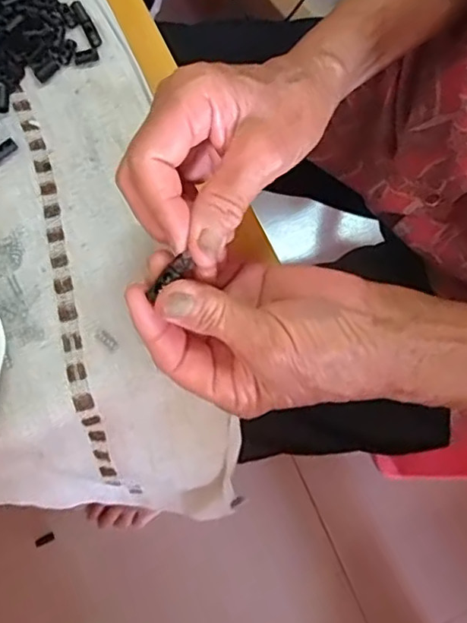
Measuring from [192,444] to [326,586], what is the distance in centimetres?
53.3

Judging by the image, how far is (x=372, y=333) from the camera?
294 mm

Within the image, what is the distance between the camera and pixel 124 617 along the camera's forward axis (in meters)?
0.82

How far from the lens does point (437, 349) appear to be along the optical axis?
11.96 inches

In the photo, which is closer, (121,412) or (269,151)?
(269,151)

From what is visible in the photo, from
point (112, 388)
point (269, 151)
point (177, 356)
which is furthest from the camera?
point (112, 388)

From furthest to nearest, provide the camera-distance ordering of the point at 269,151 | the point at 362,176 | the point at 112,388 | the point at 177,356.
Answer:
1. the point at 362,176
2. the point at 112,388
3. the point at 177,356
4. the point at 269,151

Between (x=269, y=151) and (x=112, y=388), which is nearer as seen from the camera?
(x=269, y=151)

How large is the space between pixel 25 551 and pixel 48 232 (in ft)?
1.88

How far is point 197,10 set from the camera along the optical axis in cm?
98.0

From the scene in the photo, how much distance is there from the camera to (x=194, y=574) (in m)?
0.84

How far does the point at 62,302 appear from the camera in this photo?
367mm

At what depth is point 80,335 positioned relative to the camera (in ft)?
1.19

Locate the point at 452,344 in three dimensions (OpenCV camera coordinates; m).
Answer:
(0.107, 0.012, 0.306)

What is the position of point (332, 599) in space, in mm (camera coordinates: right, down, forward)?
(120, 341, 831)

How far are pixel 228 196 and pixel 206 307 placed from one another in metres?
0.05

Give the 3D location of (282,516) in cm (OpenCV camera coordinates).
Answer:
(6.1, 25.8, 87.0)

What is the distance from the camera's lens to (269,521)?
867 mm

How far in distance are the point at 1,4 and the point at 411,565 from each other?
2.625ft

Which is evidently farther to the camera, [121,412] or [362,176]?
[362,176]

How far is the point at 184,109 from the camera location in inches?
10.13

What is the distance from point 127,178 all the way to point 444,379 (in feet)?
0.60

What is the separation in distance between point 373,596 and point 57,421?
2.013 feet
